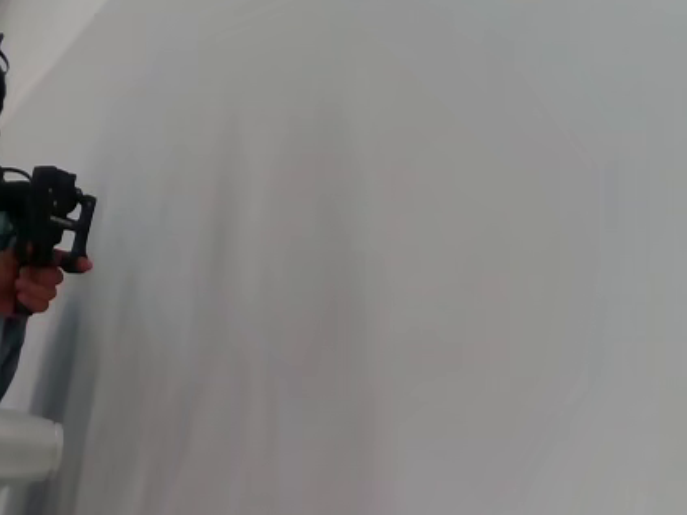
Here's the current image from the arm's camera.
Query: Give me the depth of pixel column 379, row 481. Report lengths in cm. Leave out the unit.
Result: 83.1
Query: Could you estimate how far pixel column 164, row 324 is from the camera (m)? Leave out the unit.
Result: 1.301
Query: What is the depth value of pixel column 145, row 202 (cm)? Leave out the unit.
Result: 147.8
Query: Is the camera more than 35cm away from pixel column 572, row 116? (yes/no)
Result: yes
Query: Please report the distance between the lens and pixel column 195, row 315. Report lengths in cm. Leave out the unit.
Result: 122.3
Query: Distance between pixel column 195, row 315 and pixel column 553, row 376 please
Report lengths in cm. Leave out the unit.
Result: 61.9
